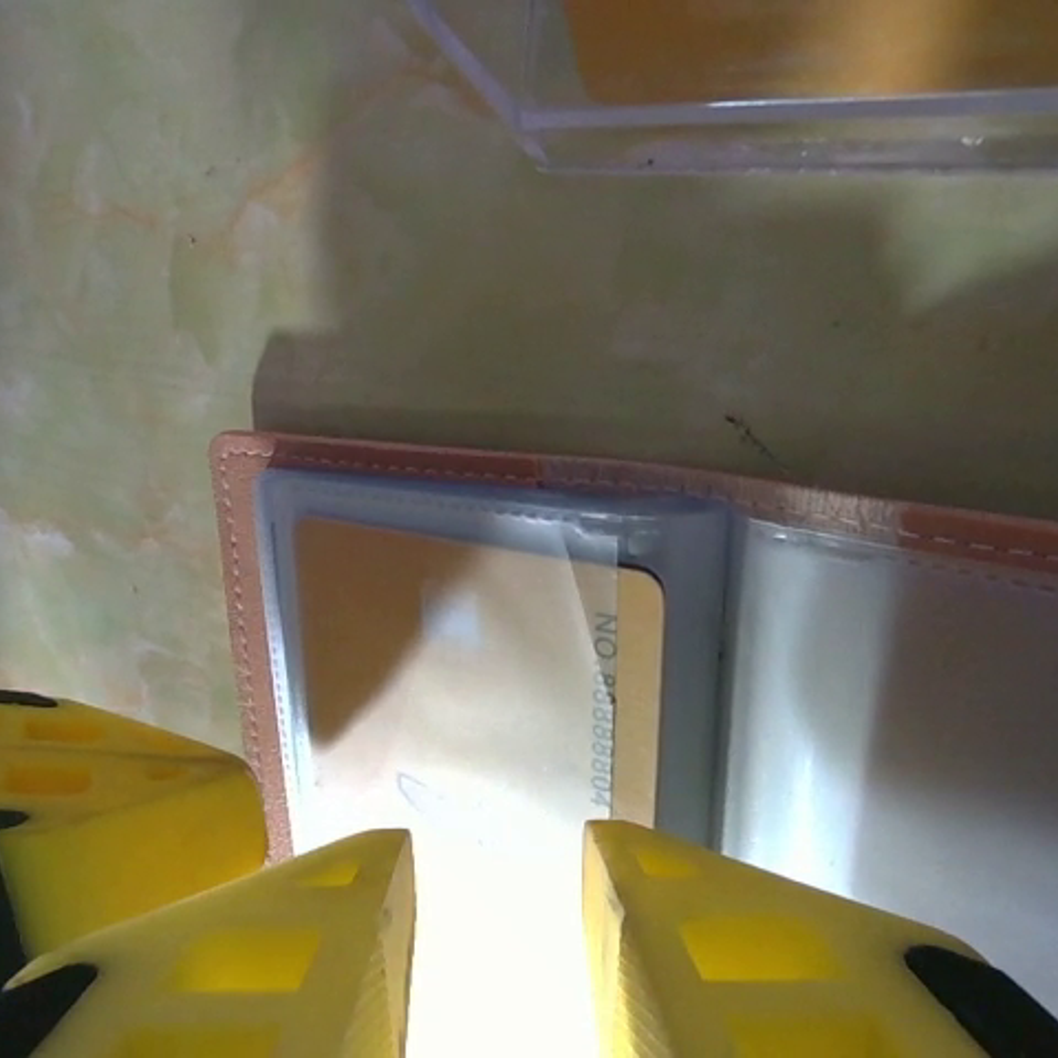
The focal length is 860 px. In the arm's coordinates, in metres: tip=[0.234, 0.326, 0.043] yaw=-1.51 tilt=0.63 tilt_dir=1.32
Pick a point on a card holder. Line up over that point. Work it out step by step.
Card holder: pixel (241, 618)
Spot straight below the gripper: (563, 805)
Offset right in the picture ≈ -0.072 m
Offset up in the picture ≈ 0.006 m
Picture right, in the arm's axes = (cos(yaw), sin(yaw)) = (cos(-1.51), sin(-1.51)) = (0.061, -0.998)
Picture up, in the arm's axes = (-sin(yaw), cos(yaw)) = (0.998, 0.061)
Move = offset right * picture right + offset up * picture up = -0.072 * (0.061, -0.998) + 0.006 * (0.998, 0.061) = (0.002, 0.072) m
New position = tip + move = (0.234, 0.326) + (0.002, 0.072) = (0.236, 0.398) m
Distance to move = sqrt(0.002^2 + 0.072^2) = 0.072 m
Lined up before moving (within 0.02 m)? 0.072 >= 0.02, so no
